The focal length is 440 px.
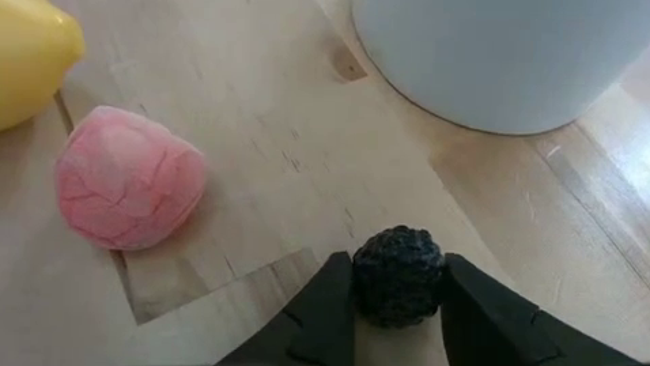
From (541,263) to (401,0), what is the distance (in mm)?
84

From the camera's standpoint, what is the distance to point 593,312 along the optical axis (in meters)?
0.113

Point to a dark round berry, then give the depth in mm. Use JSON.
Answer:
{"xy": [399, 276], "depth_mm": 93}

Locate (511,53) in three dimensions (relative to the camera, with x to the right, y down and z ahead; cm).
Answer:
(4.9, -3.4, 11.3)

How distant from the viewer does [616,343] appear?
109mm

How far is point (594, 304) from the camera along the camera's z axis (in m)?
0.114

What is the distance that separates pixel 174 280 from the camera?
0.109 meters

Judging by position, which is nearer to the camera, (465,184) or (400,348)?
(400,348)

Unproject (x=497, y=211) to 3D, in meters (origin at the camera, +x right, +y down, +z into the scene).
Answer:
(0.051, 0.008, 0.126)

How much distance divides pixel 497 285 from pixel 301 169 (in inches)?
2.51

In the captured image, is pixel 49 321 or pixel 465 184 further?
pixel 465 184

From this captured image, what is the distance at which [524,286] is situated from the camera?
0.115m

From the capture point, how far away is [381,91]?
144 mm

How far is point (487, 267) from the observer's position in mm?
117

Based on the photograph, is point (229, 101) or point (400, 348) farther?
point (229, 101)

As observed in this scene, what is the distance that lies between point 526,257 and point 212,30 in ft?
0.396

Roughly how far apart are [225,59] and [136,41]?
0.027 m

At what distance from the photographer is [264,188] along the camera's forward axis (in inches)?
4.84
